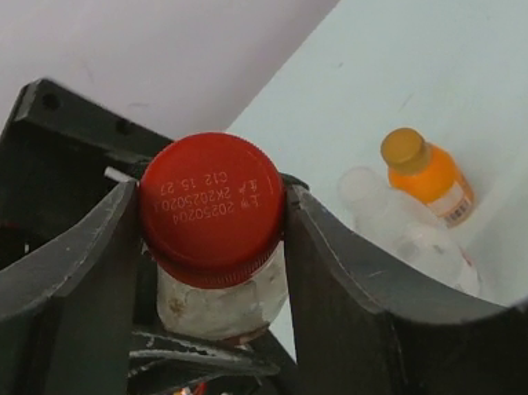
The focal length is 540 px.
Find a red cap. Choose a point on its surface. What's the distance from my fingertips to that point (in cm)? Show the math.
Where the fingertips would meet: pixel (214, 193), depth ≈ 14.9 cm
Red cap: pixel (210, 191), depth ≈ 14.0 cm
Forward = object depth - fingertip depth = 14.0 - 14.9 = -0.9 cm
Right of the fingertips ≈ -0.1 cm
Down from the fingertips ≈ -0.1 cm
Distance = sqrt(forward^2 + right^2 + down^2) = sqrt((-0.9)^2 + (-0.1)^2 + (-0.1)^2) = 0.9 cm
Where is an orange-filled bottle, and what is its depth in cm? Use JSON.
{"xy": [422, 169], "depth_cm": 49.0}
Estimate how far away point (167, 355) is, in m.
0.19
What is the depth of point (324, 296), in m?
0.08
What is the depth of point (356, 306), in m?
0.07
